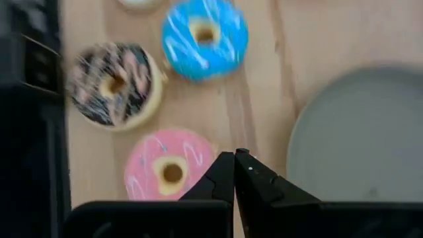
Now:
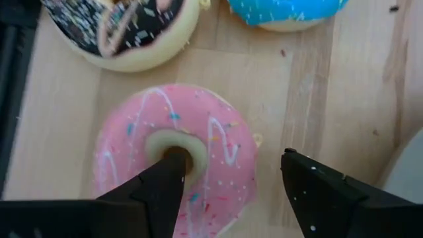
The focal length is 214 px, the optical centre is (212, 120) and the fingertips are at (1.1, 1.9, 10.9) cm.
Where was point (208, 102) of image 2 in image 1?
[181, 135]
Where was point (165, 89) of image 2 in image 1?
[155, 134]
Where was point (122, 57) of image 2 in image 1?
[127, 122]
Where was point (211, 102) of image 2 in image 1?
[182, 134]
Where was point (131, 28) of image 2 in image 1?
[128, 107]
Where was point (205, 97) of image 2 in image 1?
[179, 133]
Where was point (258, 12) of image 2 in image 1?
[195, 76]
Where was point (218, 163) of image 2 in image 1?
[194, 166]
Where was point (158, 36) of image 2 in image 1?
[143, 106]
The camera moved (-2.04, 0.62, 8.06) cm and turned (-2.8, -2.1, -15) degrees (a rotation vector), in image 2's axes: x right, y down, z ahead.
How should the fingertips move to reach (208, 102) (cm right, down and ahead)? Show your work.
In image 1: (181, 135)
Lens distortion: small, but there's too little parallax to triangulate reliably
Depth ≈ 10.2 cm
Right of the camera = (x − centre x) × depth ÷ focal length = (208 − 212) × 10.2 ÷ 214 = -0.2 cm
Down from the camera = (y − centre y) × depth ÷ focal length = (102 − 120) × 10.2 ÷ 214 = -0.9 cm
Offset = (right, down, depth) − fingertips = (-0.2, -0.9, 10.2) − (1.1, 1.9, 10.9) = (-1.3, -2.8, -0.7) cm
Would closing now pinch that exact spot? no
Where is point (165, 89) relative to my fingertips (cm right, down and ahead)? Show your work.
In image 1: (155, 134)
Lens distortion: small
Corrected for the turn = (155, 134) rotated by (2.8, 2.1, 15) degrees = (163, 110)
Parallax in y = 110 − 89 = 21 px
Pixels from centre = 110 − 120 = -10 px
Depth = (focal length × move down − pixels from centre × move ahead) ÷ parallax = (214 × 0.62 − (-10) × 8.06) ÷ 21 = (132.68 − (-80.6)) ÷ 21 = 213.28 ÷ 21 = 10.2 cm
Right of the camera = (x − centre x) × depth ÷ focal length = (165 − 212) × 10.2 ÷ 214 = -2.2 cm
Down from the camera = (y − centre y) × depth ÷ focal length = (89 − 120) × 10.2 ÷ 214 = -1.5 cm
Offset = (right, down, depth) − fingertips = (-2.2, -1.5, 10.2) − (1.1, 1.9, 10.9) = (-3.3, -3.4, -0.7) cm
Would closing now pinch that exact spot? no
